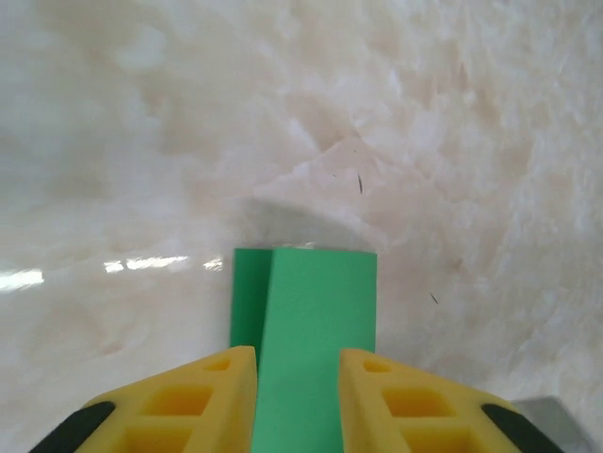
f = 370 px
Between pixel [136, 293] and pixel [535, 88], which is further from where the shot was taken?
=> pixel [535, 88]
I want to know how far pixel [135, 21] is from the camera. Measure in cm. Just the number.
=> 16.7
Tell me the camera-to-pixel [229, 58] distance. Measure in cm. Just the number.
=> 18.9
